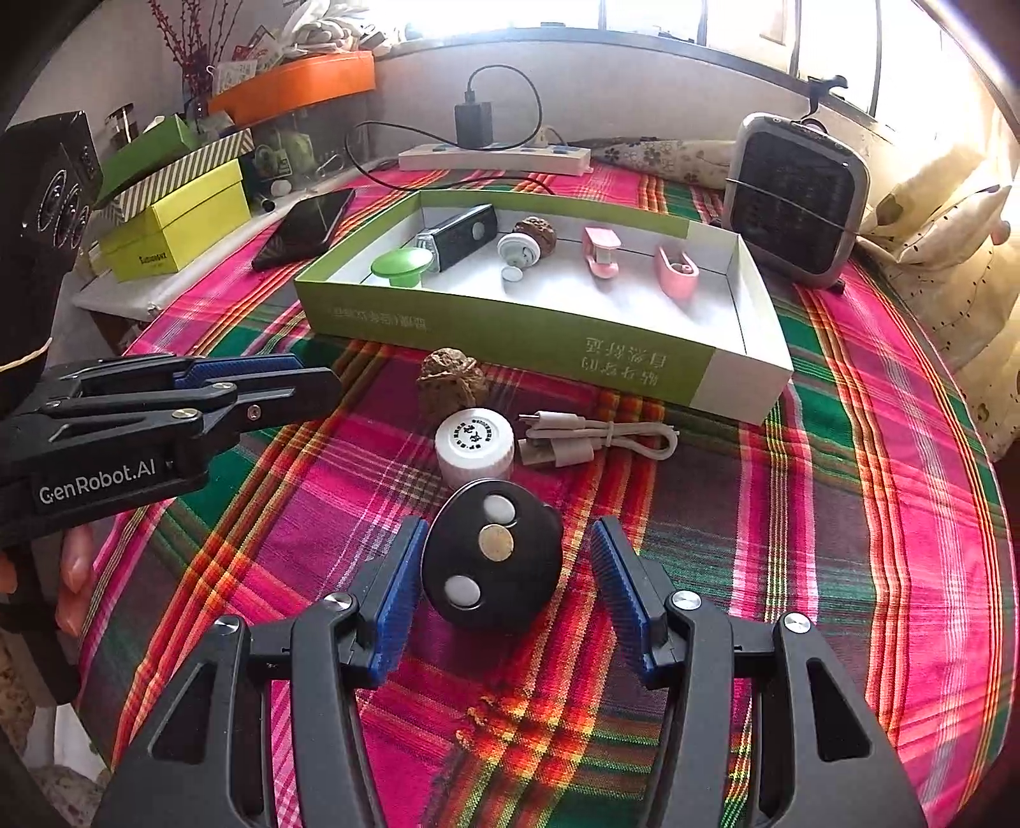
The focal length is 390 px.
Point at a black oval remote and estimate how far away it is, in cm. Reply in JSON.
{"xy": [491, 564], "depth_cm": 10.1}
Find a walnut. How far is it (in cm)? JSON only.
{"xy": [451, 376], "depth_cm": 13.5}
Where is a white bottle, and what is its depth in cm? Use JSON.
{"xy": [475, 443], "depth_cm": 13.0}
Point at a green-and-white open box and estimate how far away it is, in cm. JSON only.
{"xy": [510, 338], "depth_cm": 16.2}
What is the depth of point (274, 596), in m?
0.11
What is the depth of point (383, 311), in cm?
17.2
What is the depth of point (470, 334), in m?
0.17
